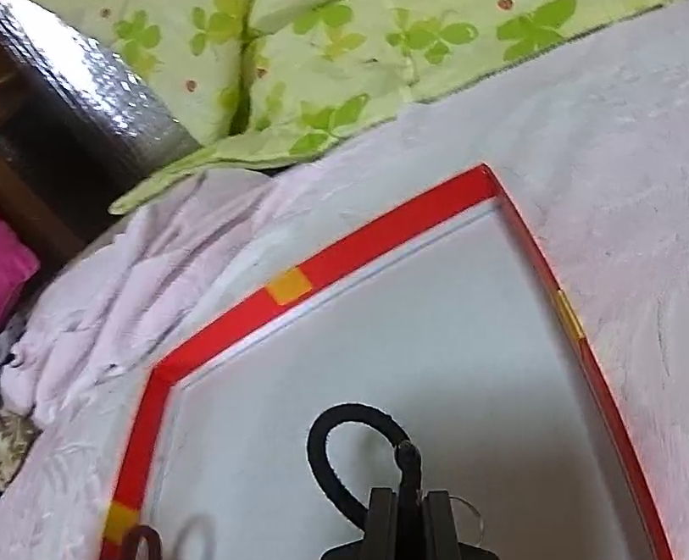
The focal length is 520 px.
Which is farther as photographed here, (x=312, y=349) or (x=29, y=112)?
(x=29, y=112)

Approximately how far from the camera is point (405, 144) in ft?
1.471

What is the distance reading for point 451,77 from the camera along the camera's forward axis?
0.503 m

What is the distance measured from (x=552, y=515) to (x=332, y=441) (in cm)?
11.0

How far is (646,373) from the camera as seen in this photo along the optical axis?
0.164 meters

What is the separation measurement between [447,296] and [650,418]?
0.389 feet

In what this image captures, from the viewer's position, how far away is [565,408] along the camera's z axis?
170 millimetres

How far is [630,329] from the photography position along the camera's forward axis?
7.12 inches

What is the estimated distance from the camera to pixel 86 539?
312mm

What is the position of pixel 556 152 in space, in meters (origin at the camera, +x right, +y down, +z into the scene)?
(0.129, -0.084, 0.300)

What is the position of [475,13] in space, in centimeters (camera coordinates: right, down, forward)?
(14.6, -33.2, 56.2)

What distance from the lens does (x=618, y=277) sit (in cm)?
20.2

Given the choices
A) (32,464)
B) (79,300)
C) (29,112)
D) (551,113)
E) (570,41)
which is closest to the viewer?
(551,113)

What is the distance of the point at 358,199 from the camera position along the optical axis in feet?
1.383

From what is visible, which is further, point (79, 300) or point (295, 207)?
point (79, 300)

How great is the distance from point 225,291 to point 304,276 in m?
0.189

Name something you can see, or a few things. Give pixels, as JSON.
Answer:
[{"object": "thin wire ring", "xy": [469, 520]}, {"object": "black hair band", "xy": [319, 448]}]

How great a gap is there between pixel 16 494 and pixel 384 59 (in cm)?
68.0
